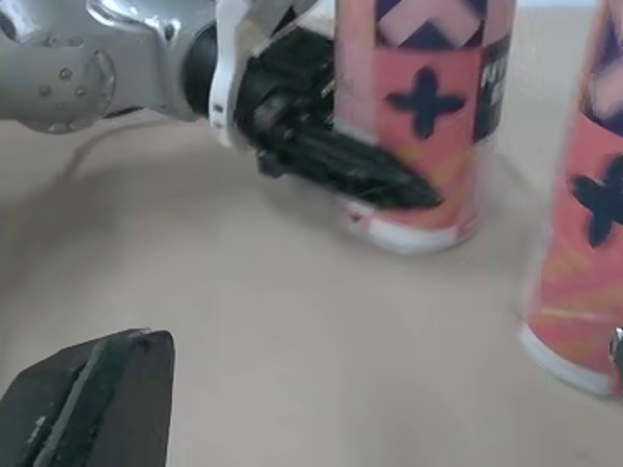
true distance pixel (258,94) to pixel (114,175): 10.7 cm.
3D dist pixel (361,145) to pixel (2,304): 15.8 cm.
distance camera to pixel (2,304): 26.3 cm.
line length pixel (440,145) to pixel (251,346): 10.8 cm.
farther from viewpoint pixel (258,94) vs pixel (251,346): Pixel (258,94).
